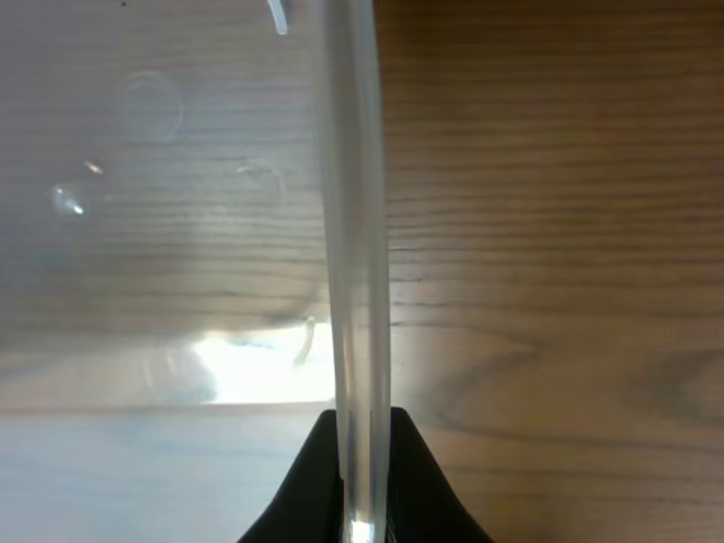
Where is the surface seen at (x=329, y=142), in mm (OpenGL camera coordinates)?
(-11, 43, -161)

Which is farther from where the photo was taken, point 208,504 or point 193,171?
point 208,504

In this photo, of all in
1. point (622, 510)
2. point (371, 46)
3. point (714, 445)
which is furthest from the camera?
point (622, 510)

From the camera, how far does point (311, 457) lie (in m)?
0.072

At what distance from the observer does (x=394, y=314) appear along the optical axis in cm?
19.1

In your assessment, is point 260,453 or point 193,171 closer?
point 193,171

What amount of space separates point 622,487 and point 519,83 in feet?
0.651

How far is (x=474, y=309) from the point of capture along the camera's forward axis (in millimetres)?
191

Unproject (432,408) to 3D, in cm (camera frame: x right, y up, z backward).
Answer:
(3.0, -5.9, -21.4)

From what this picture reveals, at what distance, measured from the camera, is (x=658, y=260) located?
18.0cm

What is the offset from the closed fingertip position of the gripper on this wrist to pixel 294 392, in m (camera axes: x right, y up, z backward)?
(-0.027, -0.018, -0.115)

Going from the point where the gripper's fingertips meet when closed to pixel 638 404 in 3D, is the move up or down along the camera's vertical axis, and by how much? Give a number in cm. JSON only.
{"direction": "down", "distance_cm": 2.3}

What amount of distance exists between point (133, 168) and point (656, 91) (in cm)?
17.2

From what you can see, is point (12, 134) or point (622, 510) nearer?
point (12, 134)

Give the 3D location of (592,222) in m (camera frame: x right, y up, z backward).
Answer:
(0.081, 0.017, -0.174)

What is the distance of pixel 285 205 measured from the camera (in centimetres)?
17.1

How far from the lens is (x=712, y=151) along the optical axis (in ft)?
0.532

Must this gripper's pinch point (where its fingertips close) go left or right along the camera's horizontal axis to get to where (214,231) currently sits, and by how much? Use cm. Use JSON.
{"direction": "left", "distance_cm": 5.1}

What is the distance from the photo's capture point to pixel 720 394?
8.26 inches

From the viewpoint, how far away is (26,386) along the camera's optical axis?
20.9cm

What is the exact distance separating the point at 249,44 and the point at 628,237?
0.145 m

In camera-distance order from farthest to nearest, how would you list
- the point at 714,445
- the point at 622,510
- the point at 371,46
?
the point at 622,510 → the point at 714,445 → the point at 371,46

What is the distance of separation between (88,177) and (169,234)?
3.3 centimetres

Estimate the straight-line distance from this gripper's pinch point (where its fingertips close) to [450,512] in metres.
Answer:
0.040

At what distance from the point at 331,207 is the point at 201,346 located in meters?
0.081

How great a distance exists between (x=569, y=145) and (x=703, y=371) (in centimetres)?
11.9

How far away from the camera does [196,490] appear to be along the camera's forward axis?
9.43 inches
